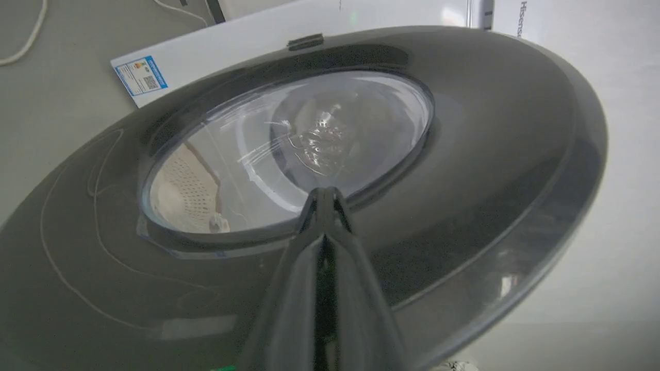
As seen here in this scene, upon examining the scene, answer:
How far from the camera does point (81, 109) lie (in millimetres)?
479

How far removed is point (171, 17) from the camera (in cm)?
69.1

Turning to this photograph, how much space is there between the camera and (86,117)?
489mm

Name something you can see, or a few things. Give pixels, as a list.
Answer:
- white cord [31,41]

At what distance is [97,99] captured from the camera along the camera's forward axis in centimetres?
50.9

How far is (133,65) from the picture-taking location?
57.5 centimetres

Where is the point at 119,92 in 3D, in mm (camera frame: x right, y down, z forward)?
(-475, -200, 553)

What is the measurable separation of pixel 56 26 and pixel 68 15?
0.038 metres

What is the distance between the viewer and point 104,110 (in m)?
0.522

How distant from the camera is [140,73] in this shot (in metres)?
0.572

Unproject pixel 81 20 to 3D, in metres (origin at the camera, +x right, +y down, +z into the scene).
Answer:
(-0.509, -0.329, 0.480)

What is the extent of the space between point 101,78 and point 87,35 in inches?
3.46

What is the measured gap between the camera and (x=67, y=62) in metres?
0.457
